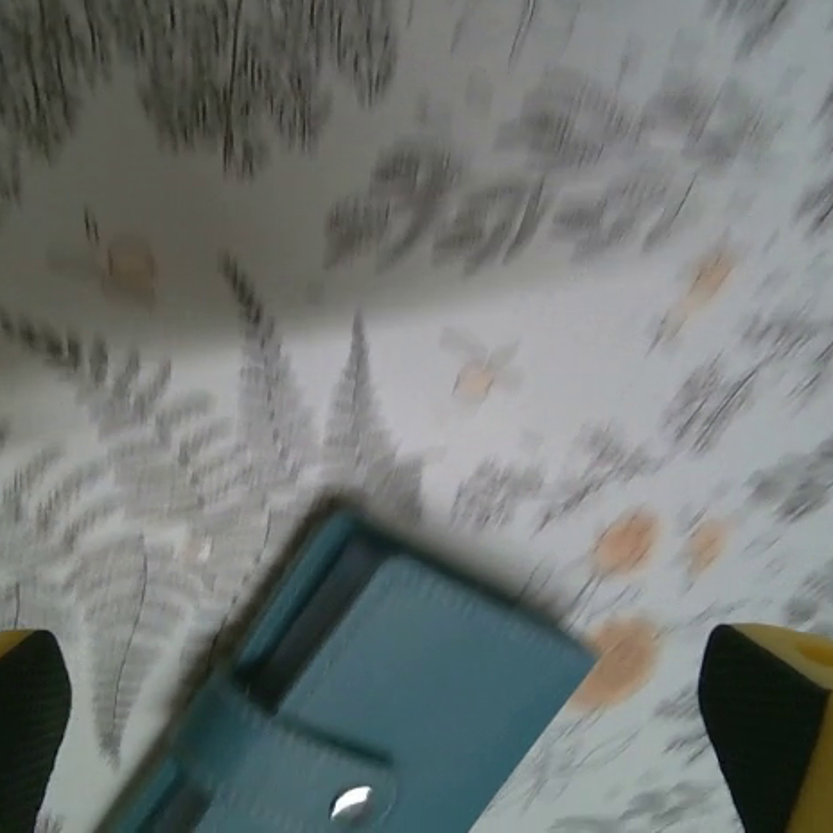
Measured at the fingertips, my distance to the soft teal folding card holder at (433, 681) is 2.9 in.
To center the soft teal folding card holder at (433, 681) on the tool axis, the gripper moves 0.5 in right and 2.2 in down.
